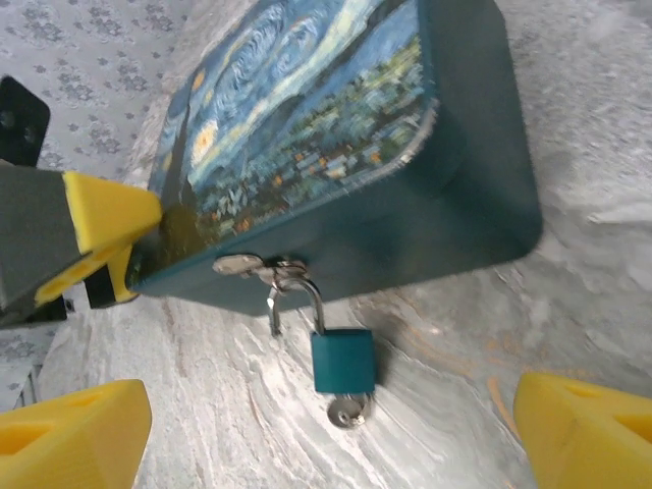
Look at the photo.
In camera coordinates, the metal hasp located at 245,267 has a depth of 141 millimeters.
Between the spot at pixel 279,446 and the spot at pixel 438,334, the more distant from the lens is the spot at pixel 279,446.
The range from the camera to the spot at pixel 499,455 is 121 millimeters.
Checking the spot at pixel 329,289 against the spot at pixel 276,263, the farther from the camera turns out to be the spot at pixel 329,289.
